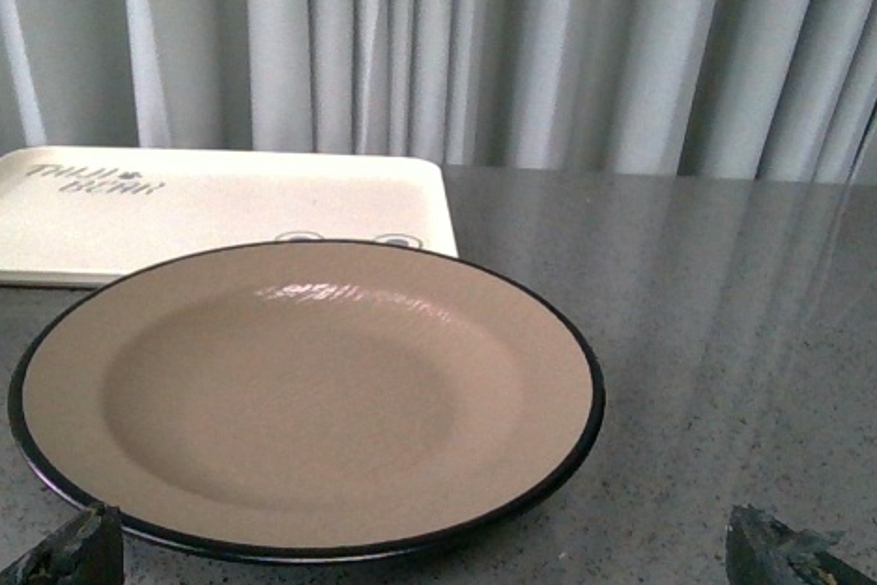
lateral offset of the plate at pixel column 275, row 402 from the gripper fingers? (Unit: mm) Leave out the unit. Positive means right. -40
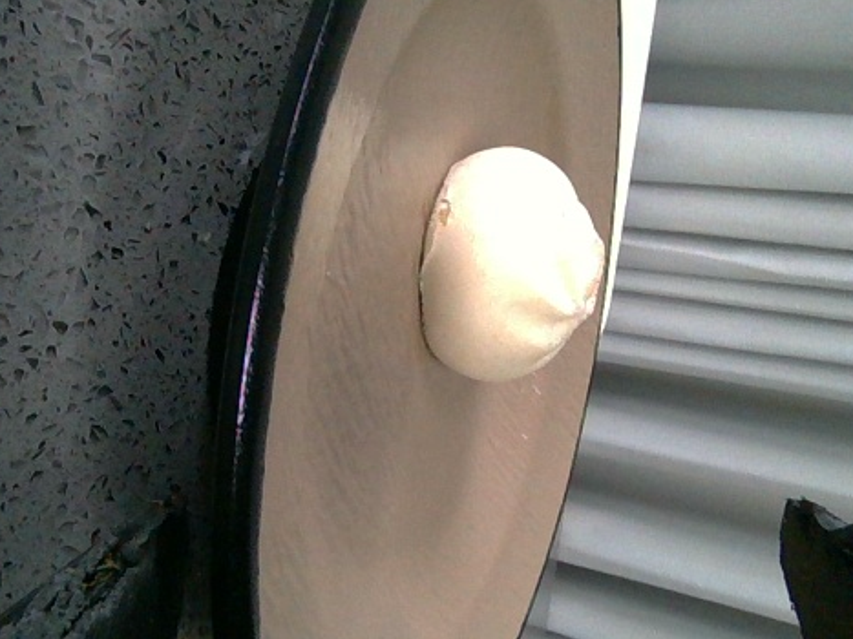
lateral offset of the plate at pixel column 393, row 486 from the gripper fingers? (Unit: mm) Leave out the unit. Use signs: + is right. -13
